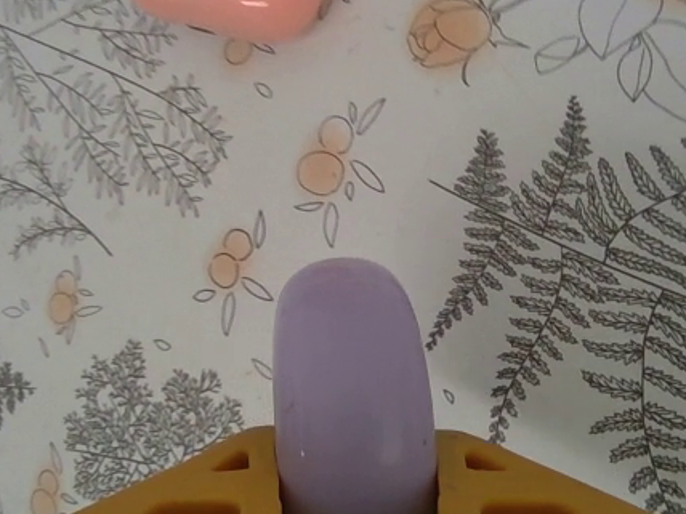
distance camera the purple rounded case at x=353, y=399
~74 mm

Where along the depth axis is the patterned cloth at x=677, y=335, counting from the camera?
~119 mm

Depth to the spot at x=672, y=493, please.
~119 mm

